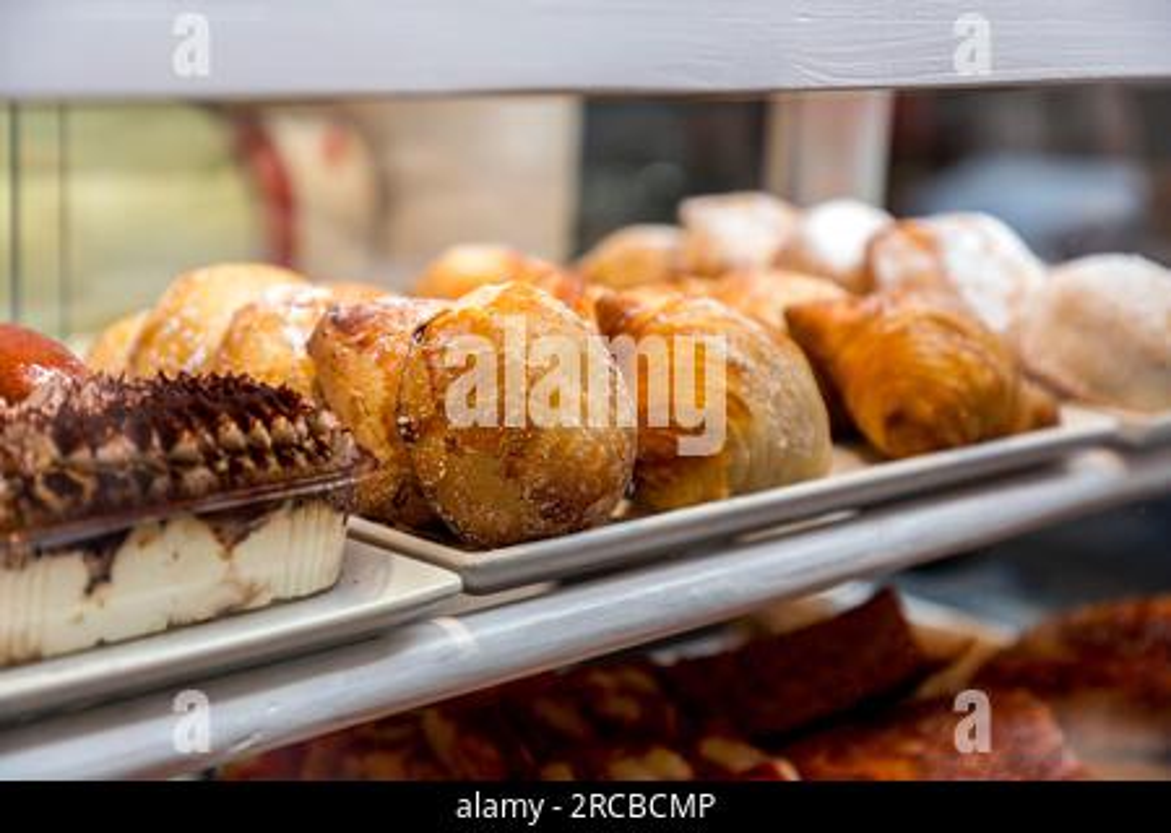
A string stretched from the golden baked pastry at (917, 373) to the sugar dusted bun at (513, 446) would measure 0.216 metres.
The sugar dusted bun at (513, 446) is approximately 0.085 metres in width.
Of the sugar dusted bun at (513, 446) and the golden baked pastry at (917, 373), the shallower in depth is the sugar dusted bun.
